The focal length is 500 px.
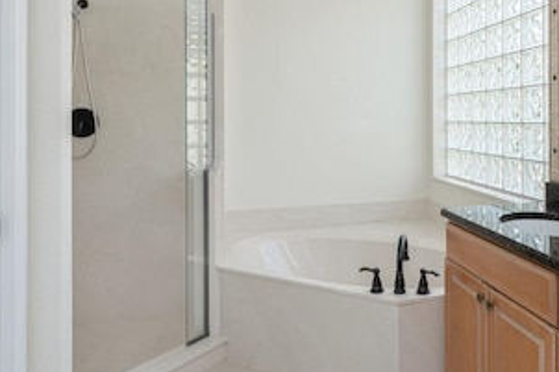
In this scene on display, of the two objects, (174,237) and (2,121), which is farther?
(174,237)

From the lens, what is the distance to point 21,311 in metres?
1.83

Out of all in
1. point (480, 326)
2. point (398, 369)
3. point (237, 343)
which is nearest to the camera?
point (480, 326)

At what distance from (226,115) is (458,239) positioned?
1.96m

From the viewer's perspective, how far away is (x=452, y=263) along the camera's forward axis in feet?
6.60

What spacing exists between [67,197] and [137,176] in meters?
1.06

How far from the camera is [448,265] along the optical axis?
6.71ft

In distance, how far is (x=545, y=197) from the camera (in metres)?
2.14

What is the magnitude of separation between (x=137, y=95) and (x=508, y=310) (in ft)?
7.50

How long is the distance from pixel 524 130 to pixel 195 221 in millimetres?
1898

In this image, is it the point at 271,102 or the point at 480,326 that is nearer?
the point at 480,326

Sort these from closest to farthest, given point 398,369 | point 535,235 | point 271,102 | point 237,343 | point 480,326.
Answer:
point 535,235 → point 480,326 → point 398,369 → point 237,343 → point 271,102

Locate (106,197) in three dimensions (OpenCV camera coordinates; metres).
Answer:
(-0.92, 0.04, 3.05)

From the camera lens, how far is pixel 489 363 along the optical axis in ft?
5.66

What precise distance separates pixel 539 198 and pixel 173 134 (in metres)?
2.03

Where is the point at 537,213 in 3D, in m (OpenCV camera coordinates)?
(1.02, 0.11, 1.84)

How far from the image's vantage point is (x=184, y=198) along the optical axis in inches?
118

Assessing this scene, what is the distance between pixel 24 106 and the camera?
1763 millimetres

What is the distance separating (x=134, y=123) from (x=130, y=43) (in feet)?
1.48

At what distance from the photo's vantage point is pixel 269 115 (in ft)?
11.4

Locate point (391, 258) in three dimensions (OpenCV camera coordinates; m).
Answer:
(0.74, 0.46, 3.23)

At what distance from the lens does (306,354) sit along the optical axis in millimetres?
2616

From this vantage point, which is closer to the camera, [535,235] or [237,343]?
[535,235]
